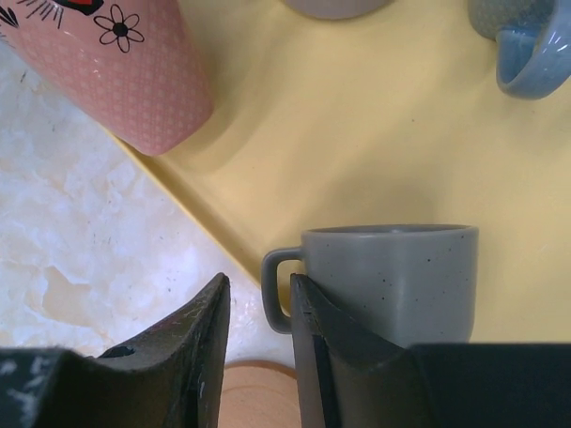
If the grey-green cup at <405, 279> is struck on the side facing away from the blue handle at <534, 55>, which way does it get knocked from the camera's view, left or right?
right
Which way would a fan aimed from the pink cup at <121, 56> at the blue handle push the air, right or left as seen by the camera?
right
Suppose a caption reads 'the grey-green cup at <405, 279> appears on the right side of the pink cup at <121, 56>'. Is the caption correct?
yes
